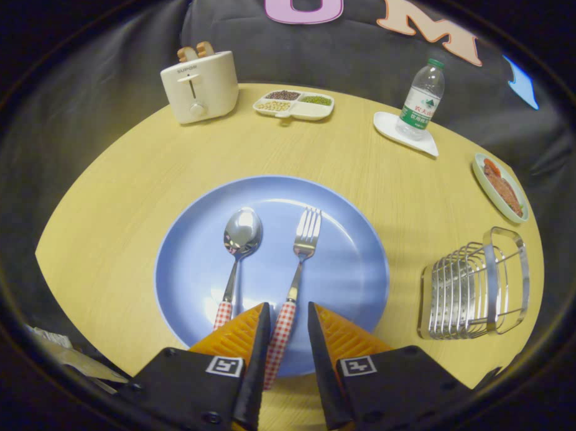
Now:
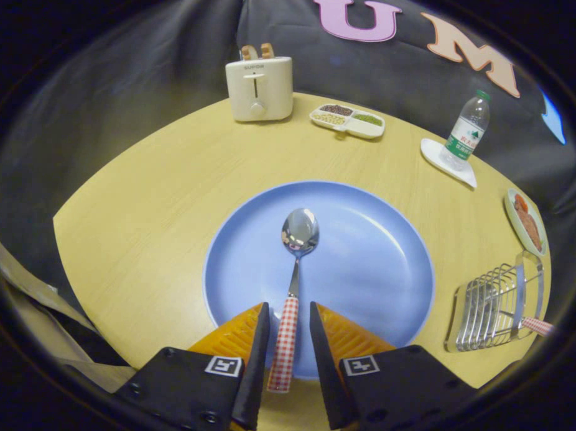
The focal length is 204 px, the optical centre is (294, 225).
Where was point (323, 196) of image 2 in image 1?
[265, 191]
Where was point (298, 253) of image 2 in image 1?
[238, 256]
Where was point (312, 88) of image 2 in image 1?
[260, 76]
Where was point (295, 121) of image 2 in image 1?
[240, 114]
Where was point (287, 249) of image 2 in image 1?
[228, 252]
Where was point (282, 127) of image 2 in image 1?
[226, 123]
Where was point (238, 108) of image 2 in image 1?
[180, 111]
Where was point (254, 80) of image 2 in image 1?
[190, 82]
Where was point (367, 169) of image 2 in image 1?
[313, 154]
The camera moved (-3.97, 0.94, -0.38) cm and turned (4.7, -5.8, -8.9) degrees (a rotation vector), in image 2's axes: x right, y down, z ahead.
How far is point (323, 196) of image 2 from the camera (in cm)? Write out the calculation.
Match in image 1: (265, 191)
Lens distortion: too large to triangulate
Depth by eye ≈ 22.9 cm
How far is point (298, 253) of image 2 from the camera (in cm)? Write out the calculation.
Match in image 1: (238, 256)
Lens distortion: small
Corrected for the turn = (238, 256) rotated by (-4.7, 5.8, 8.9) degrees = (254, 265)
Parallax in x = 254 − 298 = -44 px
Pixels from centre = 254 − 294 = -40 px
Depth = (focal length × move right − pixels from centre × move ahead) ÷ parallax = (204 × (-3.97) − (-40) × (-0.38)) ÷ (-44) = (-809.88 − 15.2) ÷ (-44) = -825.08 ÷ (-44) = 18.8 cm
